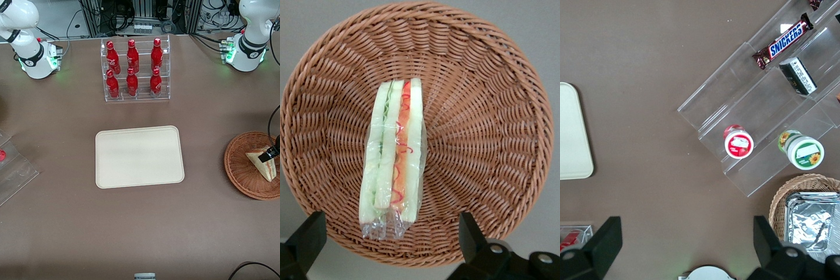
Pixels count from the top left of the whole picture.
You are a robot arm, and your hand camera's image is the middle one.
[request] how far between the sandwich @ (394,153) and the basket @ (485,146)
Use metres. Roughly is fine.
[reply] 0.13 metres
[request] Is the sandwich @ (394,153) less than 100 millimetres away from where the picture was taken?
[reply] No
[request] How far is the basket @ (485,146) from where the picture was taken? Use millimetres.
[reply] That's 278 millimetres.
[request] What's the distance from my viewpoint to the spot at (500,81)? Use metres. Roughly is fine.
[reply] 0.24 metres from the camera.
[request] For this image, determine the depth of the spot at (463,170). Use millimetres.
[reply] Around 285 millimetres.
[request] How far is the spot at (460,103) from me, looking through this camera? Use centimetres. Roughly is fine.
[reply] Maybe 27 centimetres.
